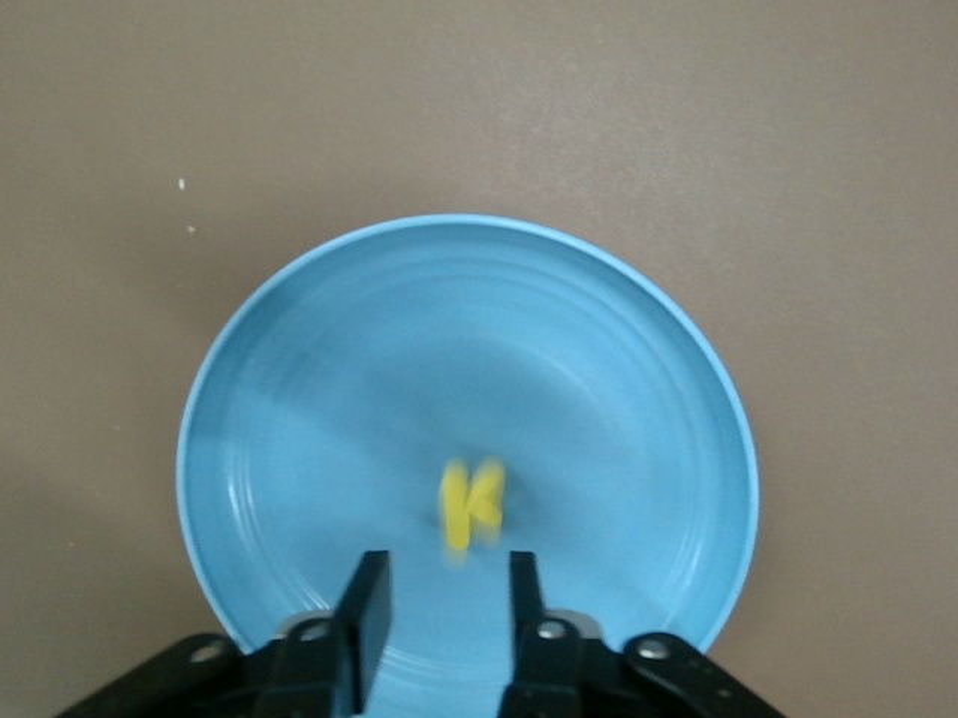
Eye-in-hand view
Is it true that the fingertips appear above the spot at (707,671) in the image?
Yes.
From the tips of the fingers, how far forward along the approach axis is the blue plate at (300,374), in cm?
4.8cm along the approach axis.
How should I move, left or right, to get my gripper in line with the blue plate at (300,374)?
Left for the blue plate at (300,374).
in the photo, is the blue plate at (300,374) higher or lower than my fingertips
In the photo, the blue plate at (300,374) appears higher than the fingertips.
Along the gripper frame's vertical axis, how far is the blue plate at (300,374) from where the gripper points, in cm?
You'd move 5.5cm up.
